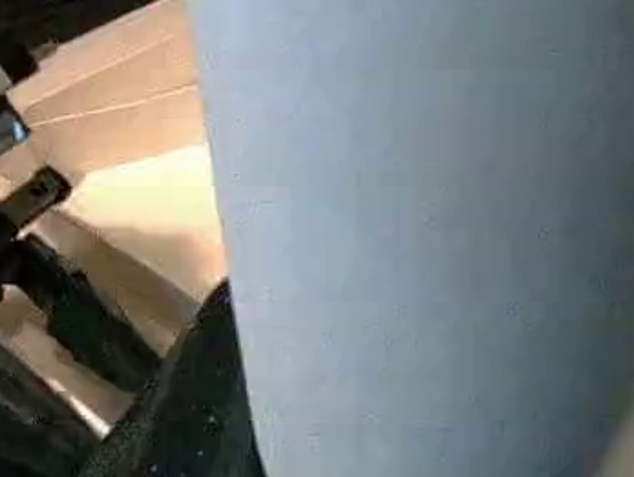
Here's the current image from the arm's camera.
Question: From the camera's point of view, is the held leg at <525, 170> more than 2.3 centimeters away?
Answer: yes

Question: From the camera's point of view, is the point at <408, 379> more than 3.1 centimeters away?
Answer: yes

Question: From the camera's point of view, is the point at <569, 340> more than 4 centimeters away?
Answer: yes

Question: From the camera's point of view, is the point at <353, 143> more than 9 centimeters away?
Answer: no

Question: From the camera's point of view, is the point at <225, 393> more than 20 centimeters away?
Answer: no

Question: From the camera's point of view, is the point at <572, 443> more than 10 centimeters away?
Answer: no

